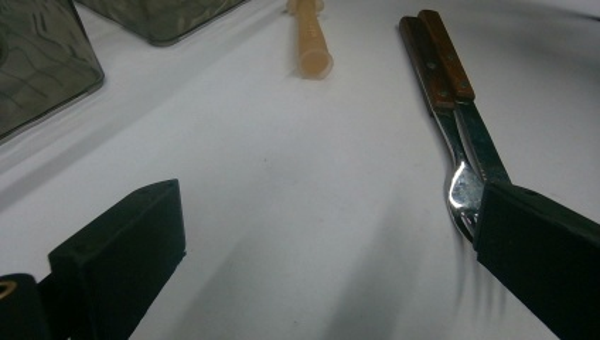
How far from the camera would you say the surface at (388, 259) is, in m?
The depth is 0.127 m.
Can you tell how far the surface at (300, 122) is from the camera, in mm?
167 mm from the camera.
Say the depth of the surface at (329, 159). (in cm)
Around 15.4 cm.
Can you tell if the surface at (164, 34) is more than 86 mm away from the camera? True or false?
true
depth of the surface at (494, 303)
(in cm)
Its depth is about 12.2 cm.
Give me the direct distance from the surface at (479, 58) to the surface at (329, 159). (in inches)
It comes to 6.5 in.
